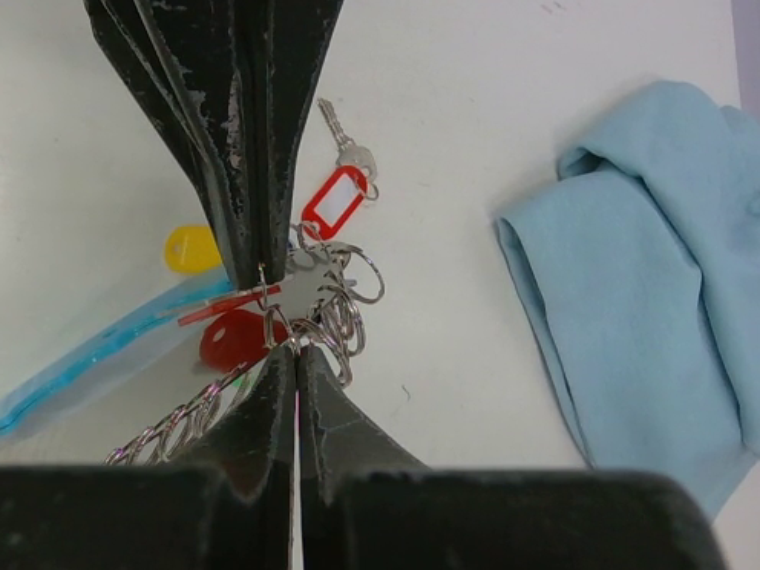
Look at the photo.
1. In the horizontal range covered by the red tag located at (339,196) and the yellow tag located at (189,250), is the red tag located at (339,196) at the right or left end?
right
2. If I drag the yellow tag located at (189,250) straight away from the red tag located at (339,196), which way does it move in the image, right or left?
left
